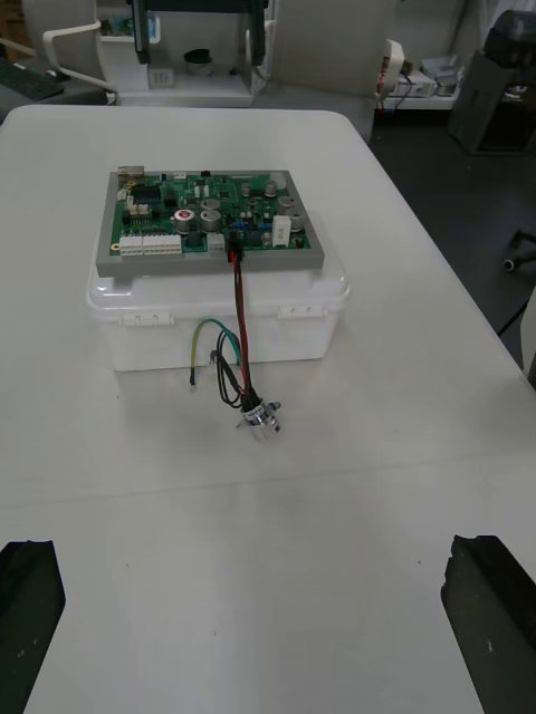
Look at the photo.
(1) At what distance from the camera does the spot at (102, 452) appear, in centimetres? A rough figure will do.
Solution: Approximately 41 centimetres
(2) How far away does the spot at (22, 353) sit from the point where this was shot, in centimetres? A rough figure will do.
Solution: Approximately 48 centimetres
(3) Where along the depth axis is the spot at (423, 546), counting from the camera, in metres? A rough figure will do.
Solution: Approximately 0.37 metres
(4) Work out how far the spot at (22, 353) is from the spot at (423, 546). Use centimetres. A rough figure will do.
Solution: Approximately 45 centimetres
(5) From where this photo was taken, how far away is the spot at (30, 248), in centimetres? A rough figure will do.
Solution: Approximately 60 centimetres
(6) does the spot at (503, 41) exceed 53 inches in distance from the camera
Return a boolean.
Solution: True
